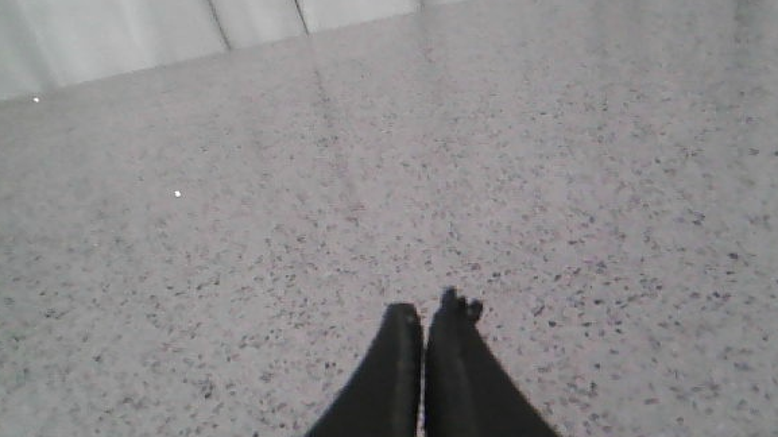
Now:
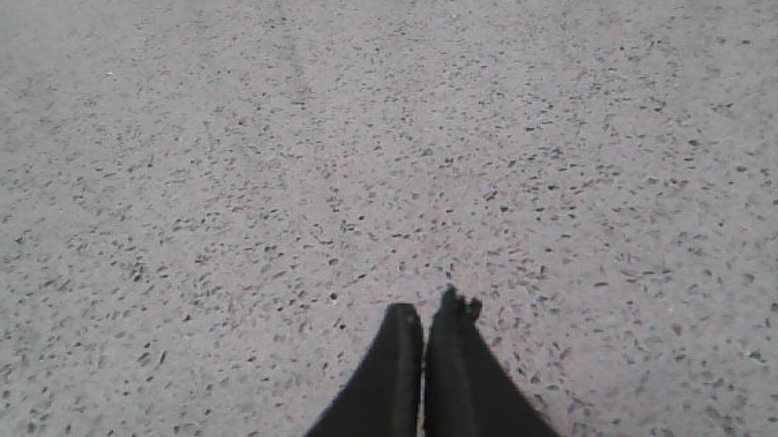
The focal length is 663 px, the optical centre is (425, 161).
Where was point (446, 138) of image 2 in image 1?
[493, 252]
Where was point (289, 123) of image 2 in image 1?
[344, 239]
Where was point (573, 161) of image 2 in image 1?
[617, 274]
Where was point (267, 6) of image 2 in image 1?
[321, 125]
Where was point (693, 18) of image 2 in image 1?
[725, 129]
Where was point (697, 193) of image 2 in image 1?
[740, 307]
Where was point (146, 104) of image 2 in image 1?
[212, 223]
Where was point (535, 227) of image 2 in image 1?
[584, 342]
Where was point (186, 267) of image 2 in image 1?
[252, 384]
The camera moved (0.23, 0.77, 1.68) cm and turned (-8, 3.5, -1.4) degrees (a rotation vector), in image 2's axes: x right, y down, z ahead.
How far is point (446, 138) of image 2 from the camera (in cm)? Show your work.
Same point in image 1: (493, 252)
Lens distortion: small
Without the rotation = (493, 252) rotated by (8, -3.5, 1.4) degrees = (451, 160)
Shift in y = 160 − 138 = 22 px
Pixels from centre = 160 − 161 = -1 px
Depth = (focal length × move down − pixels from centre × move ahead) ÷ shift = (663 × 0.77 − (-1) × 1.68) ÷ 22 = (510.51 − (-1.68)) ÷ 22 = 512.19 ÷ 22 = 23.3 cm
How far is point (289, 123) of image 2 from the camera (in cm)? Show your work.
Same point in image 1: (344, 239)
Lens distortion: small
Without the rotation = (344, 239) rotated by (8, -3.5, 1.4) degrees = (302, 144)
Shift in y = 144 − 123 = 21 px
Pixels from centre = 144 − 161 = -17 px
Depth = (focal length × move down − pixels from centre × move ahead) ÷ shift = (663 × 0.77 − (-17) × 1.68) ÷ 21 = (510.51 − (-28.56)) ÷ 21 = 539.07 ÷ 21 = 25.7 cm
